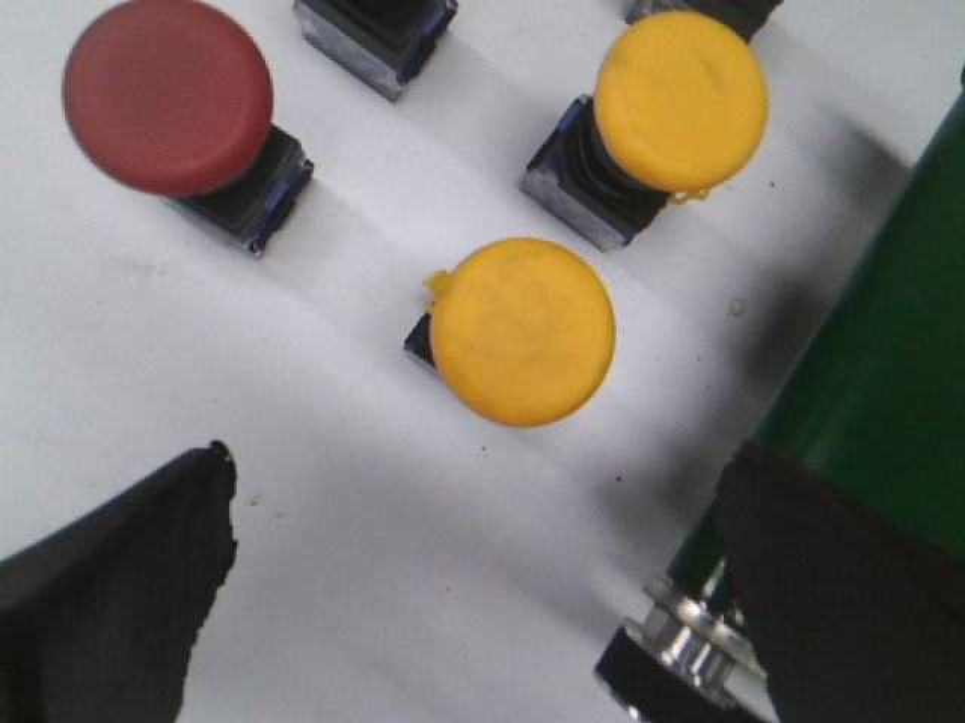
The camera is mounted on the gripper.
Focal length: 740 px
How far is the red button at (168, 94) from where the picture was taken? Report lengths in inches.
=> The red button at (168, 94) lies at roughly 5.6 in from the camera.
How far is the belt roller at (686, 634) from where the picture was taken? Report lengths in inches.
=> The belt roller at (686, 634) lies at roughly 6.2 in from the camera.
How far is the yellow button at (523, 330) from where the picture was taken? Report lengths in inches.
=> The yellow button at (523, 330) lies at roughly 5.9 in from the camera.
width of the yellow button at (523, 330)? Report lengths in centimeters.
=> To grasp the yellow button at (523, 330), the gripper must open about 3.8 cm.
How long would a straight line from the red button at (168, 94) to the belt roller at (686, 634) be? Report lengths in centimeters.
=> The straight-line distance between the red button at (168, 94) and the belt roller at (686, 634) is 15.0 cm.
